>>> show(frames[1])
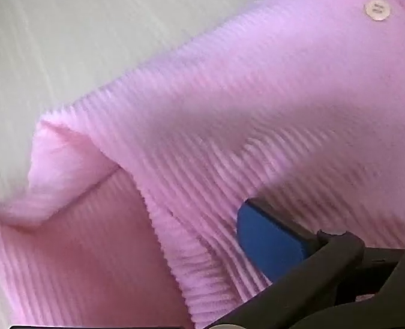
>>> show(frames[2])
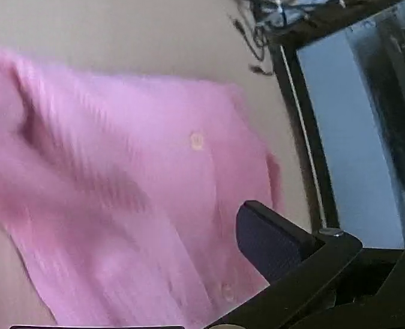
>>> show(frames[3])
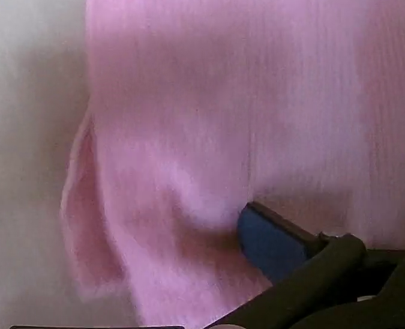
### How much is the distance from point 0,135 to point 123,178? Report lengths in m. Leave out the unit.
0.071

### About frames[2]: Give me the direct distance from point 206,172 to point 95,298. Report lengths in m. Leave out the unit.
0.123

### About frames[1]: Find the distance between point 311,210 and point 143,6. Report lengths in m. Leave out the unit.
0.168

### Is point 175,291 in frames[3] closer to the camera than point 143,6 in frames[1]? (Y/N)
Y.

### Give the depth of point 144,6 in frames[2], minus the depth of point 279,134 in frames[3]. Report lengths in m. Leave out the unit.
0.228

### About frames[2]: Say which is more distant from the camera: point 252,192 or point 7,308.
point 252,192

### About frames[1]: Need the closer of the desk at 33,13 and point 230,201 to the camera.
point 230,201

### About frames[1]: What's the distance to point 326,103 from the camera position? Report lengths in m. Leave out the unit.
0.168

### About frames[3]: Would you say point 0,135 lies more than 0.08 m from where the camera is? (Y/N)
Y.

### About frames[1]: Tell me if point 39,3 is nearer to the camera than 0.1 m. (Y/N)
N.

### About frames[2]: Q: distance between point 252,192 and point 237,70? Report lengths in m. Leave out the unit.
0.192

